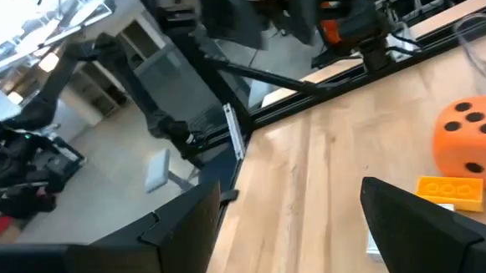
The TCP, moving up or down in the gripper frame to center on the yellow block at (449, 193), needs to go 109 mm down.
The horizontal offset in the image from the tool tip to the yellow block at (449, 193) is 204 mm to the right.
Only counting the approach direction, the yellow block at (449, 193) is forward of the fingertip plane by 172 mm.
